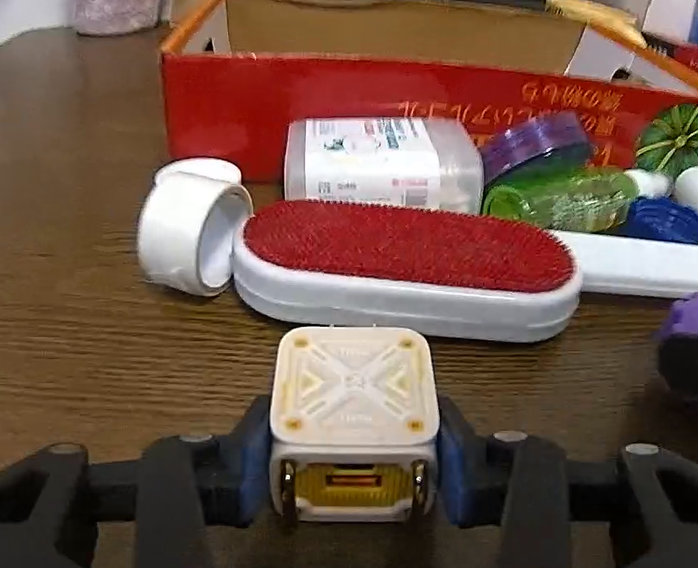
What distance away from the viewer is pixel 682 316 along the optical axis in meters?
0.189

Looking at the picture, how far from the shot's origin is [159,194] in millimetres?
211

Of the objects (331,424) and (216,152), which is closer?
(331,424)

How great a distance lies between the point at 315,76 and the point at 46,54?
0.429 metres

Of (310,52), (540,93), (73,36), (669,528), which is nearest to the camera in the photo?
(669,528)

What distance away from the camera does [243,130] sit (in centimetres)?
29.5

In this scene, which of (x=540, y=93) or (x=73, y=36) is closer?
(x=540, y=93)

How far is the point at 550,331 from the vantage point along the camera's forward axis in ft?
0.695

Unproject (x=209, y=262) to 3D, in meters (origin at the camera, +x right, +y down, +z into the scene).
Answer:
(-0.052, -0.008, 0.222)

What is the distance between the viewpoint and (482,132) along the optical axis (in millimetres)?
302

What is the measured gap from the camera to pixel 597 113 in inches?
11.83

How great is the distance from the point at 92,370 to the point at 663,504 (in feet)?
0.594

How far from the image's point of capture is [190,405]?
0.188m

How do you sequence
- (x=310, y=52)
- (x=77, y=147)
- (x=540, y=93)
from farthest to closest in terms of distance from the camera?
(x=310, y=52) > (x=77, y=147) > (x=540, y=93)

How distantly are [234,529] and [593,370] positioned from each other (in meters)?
0.139

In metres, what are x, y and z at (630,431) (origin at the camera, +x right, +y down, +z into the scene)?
(0.095, 0.051, 0.186)

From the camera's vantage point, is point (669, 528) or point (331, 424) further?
point (331, 424)

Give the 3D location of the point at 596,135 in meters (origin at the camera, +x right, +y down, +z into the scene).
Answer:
(0.136, -0.081, 0.308)

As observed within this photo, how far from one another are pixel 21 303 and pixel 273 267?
0.110 meters

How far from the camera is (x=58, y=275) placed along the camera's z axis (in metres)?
0.238

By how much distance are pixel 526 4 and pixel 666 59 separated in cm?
28.1

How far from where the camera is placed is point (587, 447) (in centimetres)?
18.1

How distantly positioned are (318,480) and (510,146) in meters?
0.183
